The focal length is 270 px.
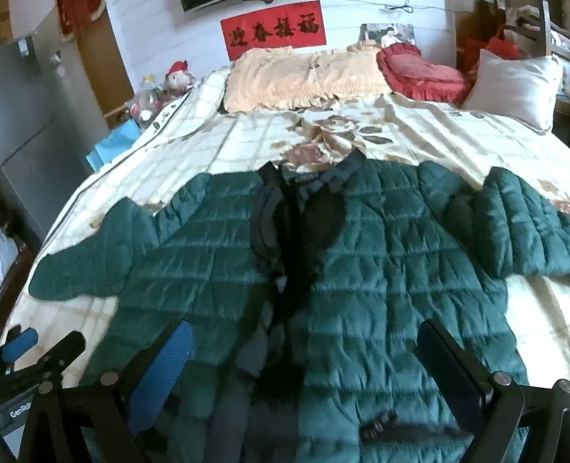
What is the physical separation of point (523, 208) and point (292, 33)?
4.130 ft

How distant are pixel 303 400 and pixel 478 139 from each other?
1.941 ft

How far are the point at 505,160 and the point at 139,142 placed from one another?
113.5cm

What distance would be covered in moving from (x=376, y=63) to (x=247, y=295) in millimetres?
1072

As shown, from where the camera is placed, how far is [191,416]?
17.2cm

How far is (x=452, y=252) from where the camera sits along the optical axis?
0.240m

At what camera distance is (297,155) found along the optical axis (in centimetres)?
51.9

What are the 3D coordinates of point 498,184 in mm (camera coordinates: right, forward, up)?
(255, 242, 61)

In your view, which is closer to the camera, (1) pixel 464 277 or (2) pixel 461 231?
(1) pixel 464 277

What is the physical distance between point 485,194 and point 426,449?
0.883ft

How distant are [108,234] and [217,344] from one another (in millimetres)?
282

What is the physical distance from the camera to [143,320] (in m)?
0.263

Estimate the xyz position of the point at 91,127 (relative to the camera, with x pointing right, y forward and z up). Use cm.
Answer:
(-140.0, 144.7, 76.7)

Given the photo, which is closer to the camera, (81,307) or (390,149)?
(81,307)

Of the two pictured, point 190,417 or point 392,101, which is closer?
point 190,417

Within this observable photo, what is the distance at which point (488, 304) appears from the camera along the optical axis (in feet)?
0.623

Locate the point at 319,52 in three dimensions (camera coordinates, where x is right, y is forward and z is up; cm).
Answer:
(14.2, 101.5, 82.1)

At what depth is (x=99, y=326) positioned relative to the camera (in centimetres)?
30.3

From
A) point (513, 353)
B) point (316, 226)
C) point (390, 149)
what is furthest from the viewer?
point (390, 149)

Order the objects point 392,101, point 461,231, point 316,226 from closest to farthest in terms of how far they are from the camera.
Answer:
point 461,231
point 316,226
point 392,101

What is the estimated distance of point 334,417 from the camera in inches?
6.21

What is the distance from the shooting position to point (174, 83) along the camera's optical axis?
45.07 inches

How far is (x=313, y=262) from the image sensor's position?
275mm
